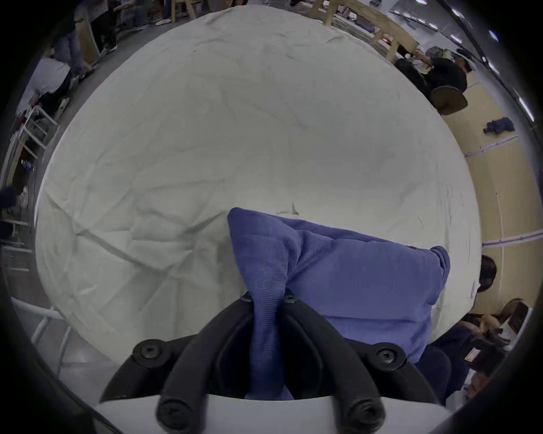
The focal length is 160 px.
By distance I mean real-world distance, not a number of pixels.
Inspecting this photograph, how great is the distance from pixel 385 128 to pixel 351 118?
0.086 m

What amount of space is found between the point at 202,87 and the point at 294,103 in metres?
0.117

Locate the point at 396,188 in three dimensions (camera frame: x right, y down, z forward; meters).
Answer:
(0.186, -0.044, 0.192)

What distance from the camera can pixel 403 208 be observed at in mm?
195

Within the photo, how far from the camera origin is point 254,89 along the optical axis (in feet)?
0.514

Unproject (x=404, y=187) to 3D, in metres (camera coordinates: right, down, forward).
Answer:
(0.212, -0.048, 0.197)

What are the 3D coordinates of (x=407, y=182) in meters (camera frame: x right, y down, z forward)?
(0.223, -0.058, 0.198)

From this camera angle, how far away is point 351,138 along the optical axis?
0.181 m

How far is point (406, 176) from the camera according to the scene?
0.204 meters

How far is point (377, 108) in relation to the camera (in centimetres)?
21.2

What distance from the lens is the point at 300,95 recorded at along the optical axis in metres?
0.169

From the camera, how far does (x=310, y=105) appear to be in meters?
0.170

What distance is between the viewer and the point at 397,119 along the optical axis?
229 millimetres

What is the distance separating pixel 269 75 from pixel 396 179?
23.9cm

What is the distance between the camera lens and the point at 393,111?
0.232 metres
